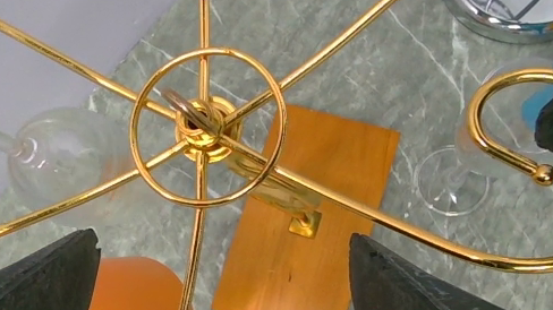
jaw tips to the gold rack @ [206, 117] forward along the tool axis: 4 centimeters
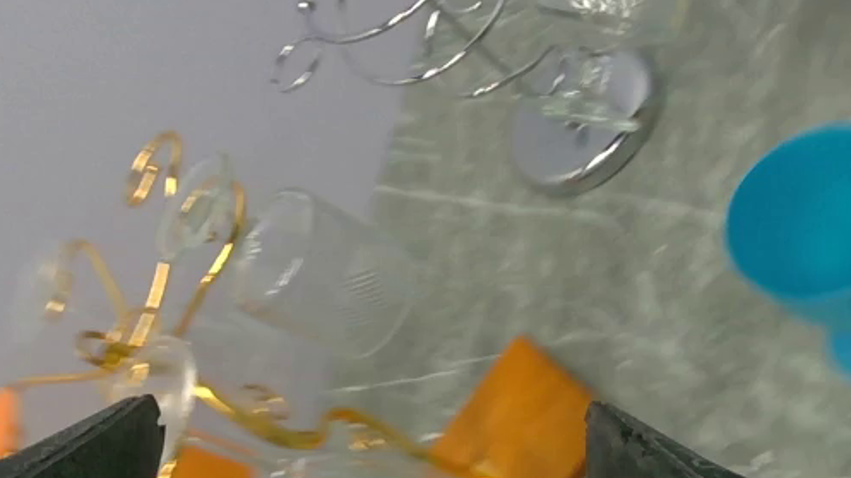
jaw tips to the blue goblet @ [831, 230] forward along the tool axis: 20 centimeters
